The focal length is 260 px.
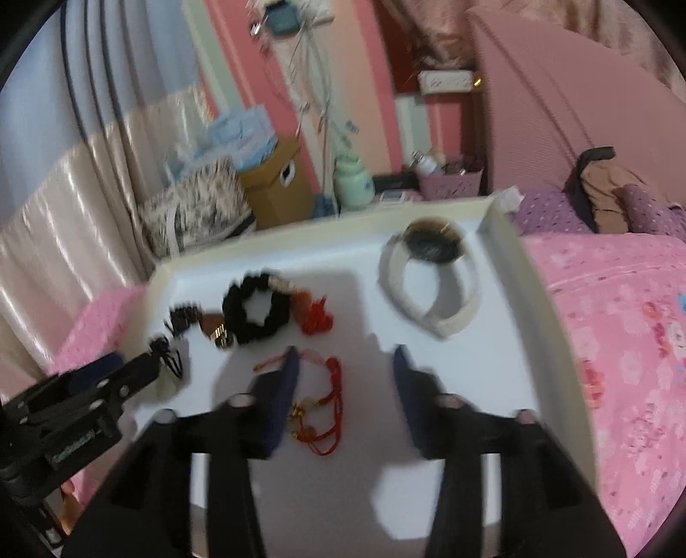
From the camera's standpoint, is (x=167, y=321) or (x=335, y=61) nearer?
(x=167, y=321)

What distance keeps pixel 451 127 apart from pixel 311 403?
810 millimetres

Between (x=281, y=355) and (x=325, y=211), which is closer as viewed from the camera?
(x=281, y=355)

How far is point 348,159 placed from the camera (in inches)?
28.05

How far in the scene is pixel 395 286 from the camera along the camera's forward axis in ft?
0.590

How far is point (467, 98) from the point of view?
56.5cm

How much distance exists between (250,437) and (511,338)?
154mm

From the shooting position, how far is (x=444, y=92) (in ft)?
1.862

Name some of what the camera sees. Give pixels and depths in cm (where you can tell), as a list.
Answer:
- green jar (353,183): 73.0 cm
- watch (433,279): 18.3 cm
- pink basket (450,180): 65.5 cm
- cardboard box (279,184): 62.8 cm
- pink headboard (557,128)
- tray (506,240): 16.1 cm

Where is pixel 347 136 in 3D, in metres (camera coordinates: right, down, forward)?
(0.009, -0.433, 0.706)

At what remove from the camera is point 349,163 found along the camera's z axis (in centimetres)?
70.7

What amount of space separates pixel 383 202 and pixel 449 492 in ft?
2.573

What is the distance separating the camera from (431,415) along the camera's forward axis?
73 millimetres

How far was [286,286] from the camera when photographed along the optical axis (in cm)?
20.0

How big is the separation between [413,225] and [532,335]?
4.20 inches

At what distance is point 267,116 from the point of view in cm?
66.2

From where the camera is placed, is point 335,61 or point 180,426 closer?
point 180,426

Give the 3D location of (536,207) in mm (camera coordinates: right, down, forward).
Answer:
(499, -192, 532)
